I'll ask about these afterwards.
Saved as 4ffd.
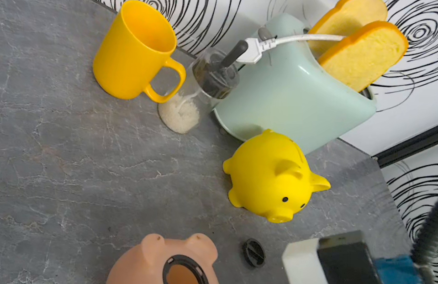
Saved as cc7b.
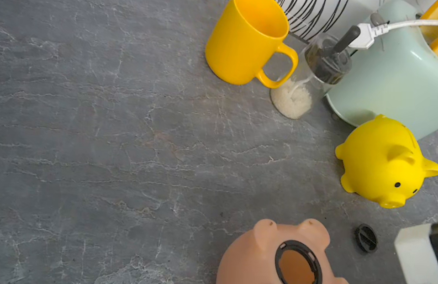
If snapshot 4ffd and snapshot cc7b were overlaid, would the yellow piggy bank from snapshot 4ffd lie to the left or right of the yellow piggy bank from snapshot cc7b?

Left.

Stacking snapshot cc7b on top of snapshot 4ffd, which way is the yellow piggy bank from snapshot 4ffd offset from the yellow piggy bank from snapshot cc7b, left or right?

Left.

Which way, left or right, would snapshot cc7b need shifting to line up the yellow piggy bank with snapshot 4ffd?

Left.

